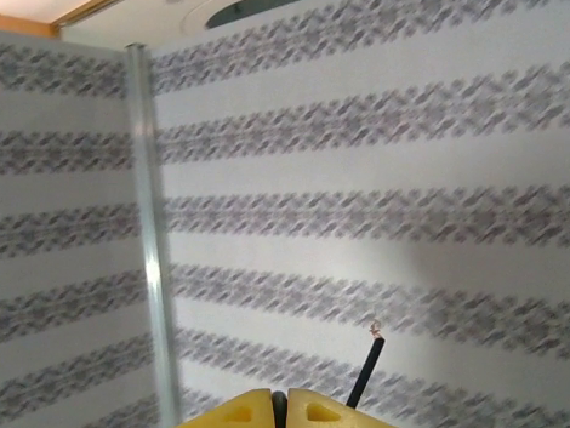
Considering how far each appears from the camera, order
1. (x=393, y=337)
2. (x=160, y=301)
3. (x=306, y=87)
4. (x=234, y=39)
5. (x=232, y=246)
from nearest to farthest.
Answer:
(x=393, y=337)
(x=306, y=87)
(x=234, y=39)
(x=232, y=246)
(x=160, y=301)

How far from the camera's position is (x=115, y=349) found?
90.7 centimetres

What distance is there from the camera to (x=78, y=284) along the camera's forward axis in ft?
2.777

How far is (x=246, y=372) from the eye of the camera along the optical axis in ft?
2.872

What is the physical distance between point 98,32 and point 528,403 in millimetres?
3854

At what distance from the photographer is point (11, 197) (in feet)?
2.477

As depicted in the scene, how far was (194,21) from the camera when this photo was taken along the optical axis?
3669 millimetres

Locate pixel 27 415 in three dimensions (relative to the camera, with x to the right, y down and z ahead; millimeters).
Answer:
(-435, 339, 771)

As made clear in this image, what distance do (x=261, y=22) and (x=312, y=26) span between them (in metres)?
0.100

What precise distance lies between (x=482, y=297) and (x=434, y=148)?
0.663ft

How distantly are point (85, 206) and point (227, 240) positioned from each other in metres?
0.265

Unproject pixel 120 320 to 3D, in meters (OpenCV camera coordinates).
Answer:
(-0.321, 0.209, 0.914)

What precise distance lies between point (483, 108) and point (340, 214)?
0.799 ft

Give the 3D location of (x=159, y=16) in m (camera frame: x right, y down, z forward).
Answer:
(-0.933, -1.464, 3.570)

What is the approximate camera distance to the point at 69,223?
0.834 metres

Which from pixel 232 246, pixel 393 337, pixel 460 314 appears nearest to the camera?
pixel 460 314

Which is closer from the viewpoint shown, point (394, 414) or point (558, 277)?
point (558, 277)

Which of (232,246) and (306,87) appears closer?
(306,87)

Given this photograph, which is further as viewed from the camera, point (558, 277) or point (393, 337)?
point (393, 337)

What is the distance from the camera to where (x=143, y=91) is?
3.058 feet

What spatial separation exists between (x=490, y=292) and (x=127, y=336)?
2.210 ft

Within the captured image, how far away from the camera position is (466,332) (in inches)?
24.68

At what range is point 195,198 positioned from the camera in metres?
0.906
